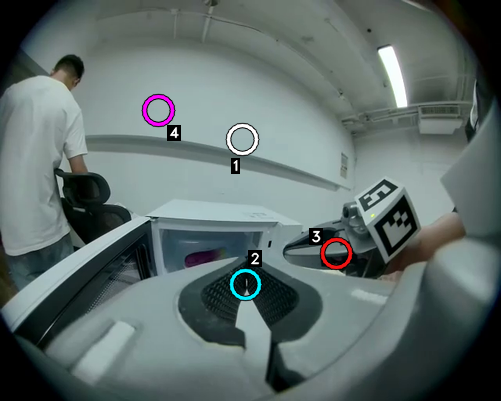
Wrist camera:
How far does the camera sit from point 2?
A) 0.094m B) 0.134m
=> A
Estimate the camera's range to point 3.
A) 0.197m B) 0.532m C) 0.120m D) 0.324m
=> C
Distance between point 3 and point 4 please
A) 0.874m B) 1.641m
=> B
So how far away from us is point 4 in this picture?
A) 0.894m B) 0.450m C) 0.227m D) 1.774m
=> A
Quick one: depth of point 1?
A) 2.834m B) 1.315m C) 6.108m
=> B
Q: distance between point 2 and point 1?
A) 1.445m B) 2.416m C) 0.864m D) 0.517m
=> A
